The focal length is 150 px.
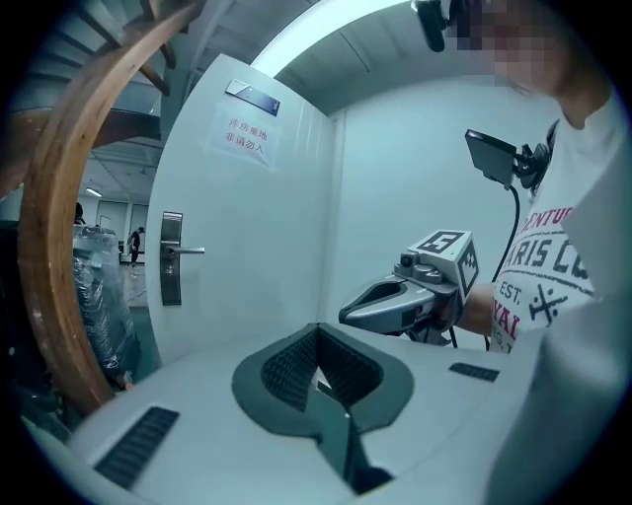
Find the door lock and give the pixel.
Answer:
(170,281)

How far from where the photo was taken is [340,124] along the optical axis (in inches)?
34.73

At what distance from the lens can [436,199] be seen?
0.59 metres

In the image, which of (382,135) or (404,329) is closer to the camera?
(404,329)

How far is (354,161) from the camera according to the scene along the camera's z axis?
845mm

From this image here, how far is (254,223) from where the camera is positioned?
0.63 meters

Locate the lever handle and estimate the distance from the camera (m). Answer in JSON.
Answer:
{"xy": [190, 252], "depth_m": 0.414}

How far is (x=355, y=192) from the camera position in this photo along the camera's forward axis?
0.85m

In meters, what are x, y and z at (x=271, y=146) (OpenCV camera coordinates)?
(-0.227, -0.526, 0.625)

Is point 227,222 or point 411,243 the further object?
point 411,243

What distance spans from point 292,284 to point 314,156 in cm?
77.9

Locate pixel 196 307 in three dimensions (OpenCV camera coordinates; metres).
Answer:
(-0.483, 0.217, 0.480)

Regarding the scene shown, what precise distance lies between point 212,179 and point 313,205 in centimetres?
54.1

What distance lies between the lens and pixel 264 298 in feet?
2.27

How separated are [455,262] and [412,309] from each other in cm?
7.1

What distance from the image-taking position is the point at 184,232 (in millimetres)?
437

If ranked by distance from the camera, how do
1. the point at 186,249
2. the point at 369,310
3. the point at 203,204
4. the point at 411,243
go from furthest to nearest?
the point at 411,243, the point at 203,204, the point at 186,249, the point at 369,310

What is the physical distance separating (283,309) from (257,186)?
637 millimetres

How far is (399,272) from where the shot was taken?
196mm
